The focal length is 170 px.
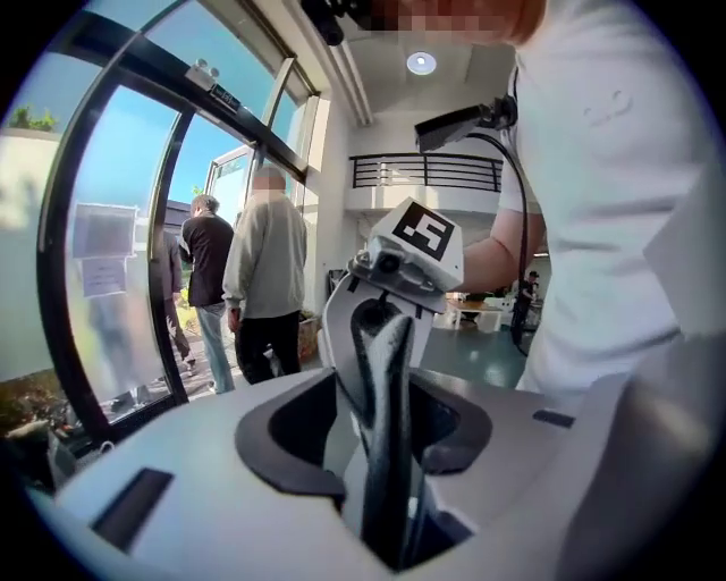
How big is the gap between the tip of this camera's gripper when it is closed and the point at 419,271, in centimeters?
9.9

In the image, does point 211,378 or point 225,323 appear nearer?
point 211,378

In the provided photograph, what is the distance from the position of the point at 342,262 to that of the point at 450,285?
354.4 cm

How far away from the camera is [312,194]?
2.591 metres

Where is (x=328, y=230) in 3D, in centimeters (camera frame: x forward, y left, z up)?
(299.2, 57.4, 104.4)

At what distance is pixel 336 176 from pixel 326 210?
2.825 ft

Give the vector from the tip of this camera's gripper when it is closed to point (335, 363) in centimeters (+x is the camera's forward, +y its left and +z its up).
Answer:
(0.4, 2.5, 0.0)

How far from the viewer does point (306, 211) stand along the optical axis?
264.7cm

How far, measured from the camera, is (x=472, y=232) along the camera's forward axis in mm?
3473

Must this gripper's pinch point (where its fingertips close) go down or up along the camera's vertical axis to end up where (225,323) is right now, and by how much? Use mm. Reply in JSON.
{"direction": "down", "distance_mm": 393}

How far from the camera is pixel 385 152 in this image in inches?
129.49

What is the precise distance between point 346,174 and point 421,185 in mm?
1663

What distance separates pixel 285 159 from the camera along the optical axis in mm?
1972

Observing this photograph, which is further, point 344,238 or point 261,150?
point 344,238

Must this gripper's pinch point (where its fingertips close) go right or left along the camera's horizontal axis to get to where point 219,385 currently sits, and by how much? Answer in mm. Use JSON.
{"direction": "left", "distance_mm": 1361}

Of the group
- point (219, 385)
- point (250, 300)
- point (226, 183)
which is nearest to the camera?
point (250, 300)

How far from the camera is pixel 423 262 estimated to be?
0.155 meters

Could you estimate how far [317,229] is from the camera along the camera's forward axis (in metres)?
2.665

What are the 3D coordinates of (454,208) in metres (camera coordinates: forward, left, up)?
(3.077, -1.941, 1.652)

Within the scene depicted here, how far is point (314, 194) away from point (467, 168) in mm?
3309

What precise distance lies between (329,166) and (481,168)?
3.261 m

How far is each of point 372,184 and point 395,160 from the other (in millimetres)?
770

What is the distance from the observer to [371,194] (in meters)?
3.451

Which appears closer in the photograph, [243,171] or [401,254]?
[401,254]

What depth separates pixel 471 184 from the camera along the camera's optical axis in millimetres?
2975

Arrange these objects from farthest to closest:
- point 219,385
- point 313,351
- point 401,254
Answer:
point 313,351 > point 219,385 > point 401,254

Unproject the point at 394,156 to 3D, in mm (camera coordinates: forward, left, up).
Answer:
(3258, -771, 2988)
